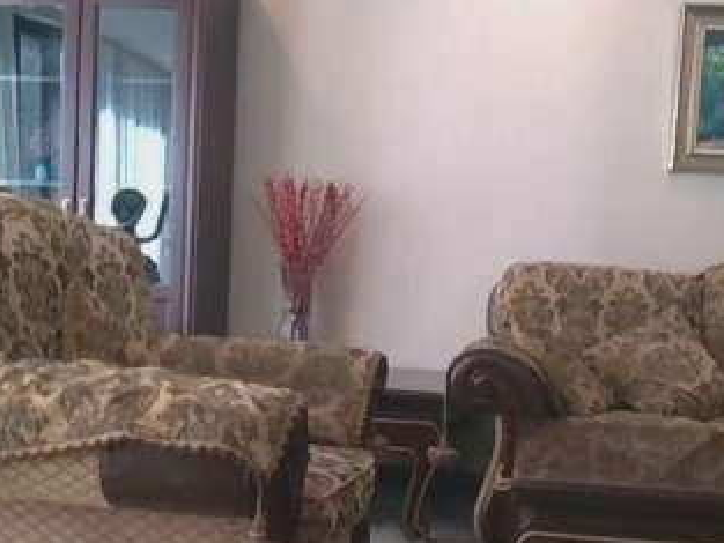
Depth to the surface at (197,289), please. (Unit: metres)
3.49 metres
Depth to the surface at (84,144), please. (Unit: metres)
3.49 metres
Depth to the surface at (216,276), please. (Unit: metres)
3.66 metres
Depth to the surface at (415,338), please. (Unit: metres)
3.67 metres
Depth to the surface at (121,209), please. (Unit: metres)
3.53 metres
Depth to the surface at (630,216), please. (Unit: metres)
3.53 metres
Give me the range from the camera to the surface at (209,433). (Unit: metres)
1.33 metres
